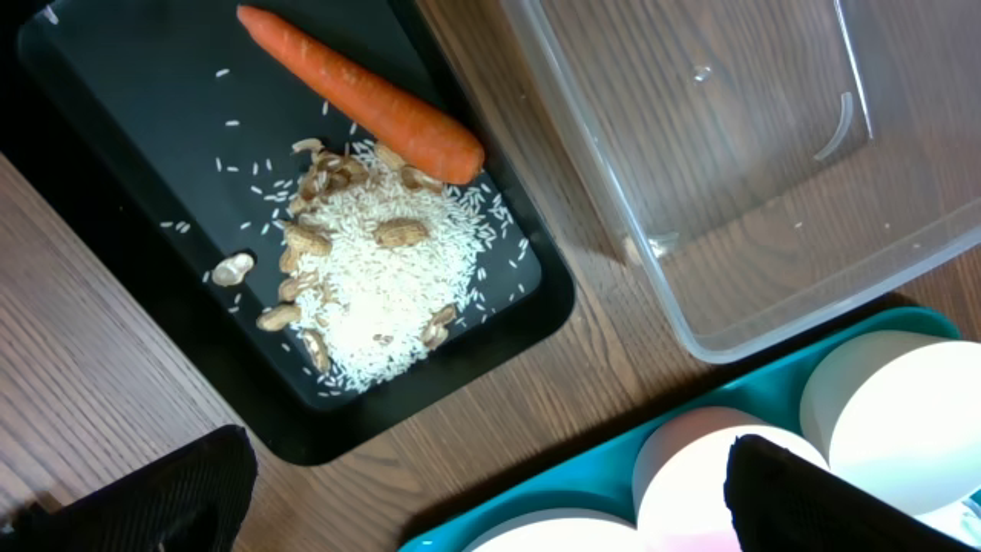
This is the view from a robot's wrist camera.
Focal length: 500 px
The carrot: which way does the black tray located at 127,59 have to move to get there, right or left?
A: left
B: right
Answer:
B
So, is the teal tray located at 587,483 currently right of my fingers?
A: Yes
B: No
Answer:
A
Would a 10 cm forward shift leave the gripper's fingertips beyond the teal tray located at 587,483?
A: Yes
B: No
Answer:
B
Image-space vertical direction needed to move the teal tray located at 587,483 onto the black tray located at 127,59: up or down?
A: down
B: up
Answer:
B
